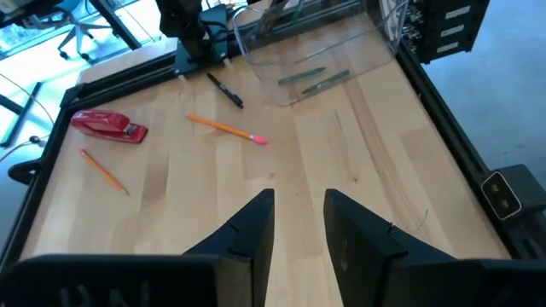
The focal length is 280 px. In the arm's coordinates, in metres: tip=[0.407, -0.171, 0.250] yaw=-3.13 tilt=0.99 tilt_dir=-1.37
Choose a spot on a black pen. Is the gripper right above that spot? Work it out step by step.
Black pen: pixel (232, 96)
Spot straight below the gripper: (346, 299)
Offset right in the image ≈ -0.159 m
Offset up in the image ≈ 0.344 m
Image right, in the arm's axes = (cos(yaw), sin(yaw)) = (cos(-3.13), sin(-3.13)) = (-1.000, -0.012)
Image up, in the arm's axes = (-sin(yaw), cos(yaw)) = (0.012, -1.000)
Move = offset right × image right + offset up × image up = -0.159 × (-1.000, -0.012) + 0.344 × (0.012, -1.000) = (0.163, -0.342) m
Goal = tip + move = (0.407, -0.171) + (0.163, -0.342) = (0.570, -0.513) m
Length of the move = √(0.163² + (-0.342)²) = 0.379 m
Lined up (within 0.02 m)? 0.379 ≥ 0.02, so no
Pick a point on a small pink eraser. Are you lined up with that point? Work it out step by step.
Small pink eraser: pixel (258, 139)
Spot straight below the gripper: (346, 299)
Offset right in the image ≈ -0.106 m
Offset up in the image ≈ 0.238 m
Image right, in the arm's axes = (cos(yaw), sin(yaw)) = (cos(-3.13), sin(-3.13)) = (-1.000, -0.012)
Image up, in the arm's axes = (-sin(yaw), cos(yaw)) = (0.012, -1.000)
Move = offset right × image right + offset up × image up = -0.106 × (-1.000, -0.012) + 0.238 × (0.012, -1.000) = (0.109, -0.237) m
Goal = tip + move = (0.407, -0.171) + (0.109, -0.237) = (0.516, -0.408) m
Length of the move = √(0.109² + (-0.237)²) = 0.261 m
Lined up (within 0.02 m)? 0.261 ≥ 0.02, so no
